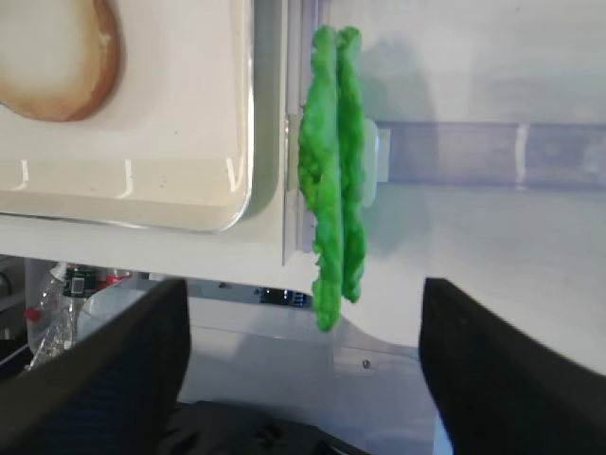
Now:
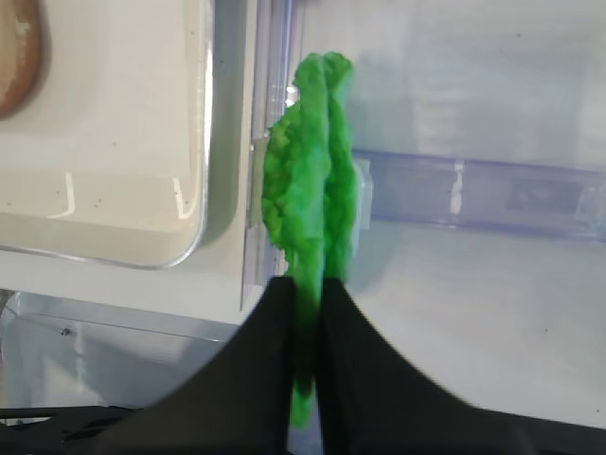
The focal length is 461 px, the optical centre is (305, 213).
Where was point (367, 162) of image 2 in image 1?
[388, 131]
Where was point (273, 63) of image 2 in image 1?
[304, 53]
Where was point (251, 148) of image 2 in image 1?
[286, 124]
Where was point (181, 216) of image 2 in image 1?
[232, 189]
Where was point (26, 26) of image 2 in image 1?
[108, 37]
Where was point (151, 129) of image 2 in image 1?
[206, 117]
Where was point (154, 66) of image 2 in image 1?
[207, 64]
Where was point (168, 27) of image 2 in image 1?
[217, 31]
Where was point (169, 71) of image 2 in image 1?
[219, 67]
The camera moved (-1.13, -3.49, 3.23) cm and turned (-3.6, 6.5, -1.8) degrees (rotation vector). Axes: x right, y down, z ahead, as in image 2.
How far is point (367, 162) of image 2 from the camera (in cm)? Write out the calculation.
Same point in image 1: (388, 131)
Lens distortion: small
Corrected for the turn = (388, 131) rotated by (3.6, -6.5, 1.8) degrees = (339, 104)
Shift in y = 104 - 162 = -58 px
Pixels from centre = 104 - 213 = -109 px
Depth = (focal length · move down - pixels from centre · move ahead) / shift = (461 · (-3.49) - (-109) · 3.23) / (-58) = (-1608.89 - (-352.07)) / (-58) = -1256.82 / (-58) = 21.7 cm
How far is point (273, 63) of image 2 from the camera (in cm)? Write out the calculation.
Same point in image 1: (304, 53)
Lens distortion: small
Corrected for the turn = (304, 53) rotated by (3.6, -6.5, 1.8) degrees = (256, 18)
Shift in y = 18 - 63 = -45 px
Pixels from centre = 18 - 213 = -195 px
Depth = (focal length · move down - pixels from centre · move ahead) / shift = (461 · (-3.49) - (-195) · 3.23) / (-45) = (-1608.89 - (-629.85)) / (-45) = -979.04 / (-45) = 21.8 cm
